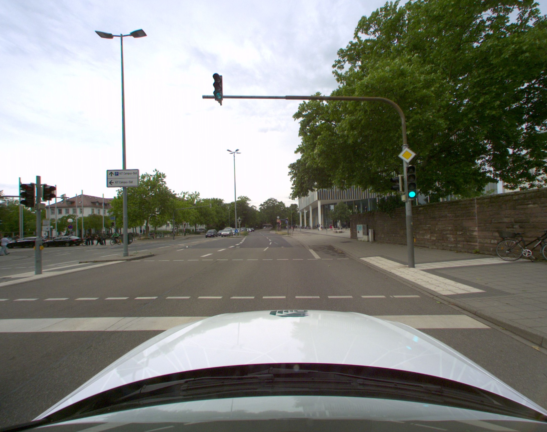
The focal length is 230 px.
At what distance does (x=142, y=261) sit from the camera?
11291 millimetres

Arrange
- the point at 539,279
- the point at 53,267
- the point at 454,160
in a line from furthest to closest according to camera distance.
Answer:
the point at 454,160 → the point at 53,267 → the point at 539,279

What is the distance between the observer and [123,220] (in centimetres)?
3882

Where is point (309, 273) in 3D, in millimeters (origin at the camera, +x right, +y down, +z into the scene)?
(1165, 1820, 7279)

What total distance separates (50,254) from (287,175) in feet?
72.4

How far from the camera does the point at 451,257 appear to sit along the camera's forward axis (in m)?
8.54

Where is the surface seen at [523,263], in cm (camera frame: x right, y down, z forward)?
(754, 141, 657)

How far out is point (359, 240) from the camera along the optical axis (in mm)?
19037

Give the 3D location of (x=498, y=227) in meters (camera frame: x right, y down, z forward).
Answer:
(8.31, 0.43, 8.10)

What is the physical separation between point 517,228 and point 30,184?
55.8 feet

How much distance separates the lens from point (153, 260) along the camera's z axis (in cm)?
1171

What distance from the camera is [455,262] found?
7.54 metres

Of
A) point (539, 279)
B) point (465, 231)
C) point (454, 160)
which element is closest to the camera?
point (539, 279)

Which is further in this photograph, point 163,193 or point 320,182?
point 163,193

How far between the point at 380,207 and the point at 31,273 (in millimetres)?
17561

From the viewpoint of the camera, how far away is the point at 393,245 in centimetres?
1392

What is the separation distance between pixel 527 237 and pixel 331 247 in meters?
10.1

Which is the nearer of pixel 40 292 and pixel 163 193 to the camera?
pixel 40 292

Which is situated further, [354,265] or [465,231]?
[465,231]

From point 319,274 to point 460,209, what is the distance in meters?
7.47

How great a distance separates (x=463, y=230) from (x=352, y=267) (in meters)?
5.65

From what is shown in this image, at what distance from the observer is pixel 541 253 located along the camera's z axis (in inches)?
266

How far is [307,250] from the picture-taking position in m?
14.7
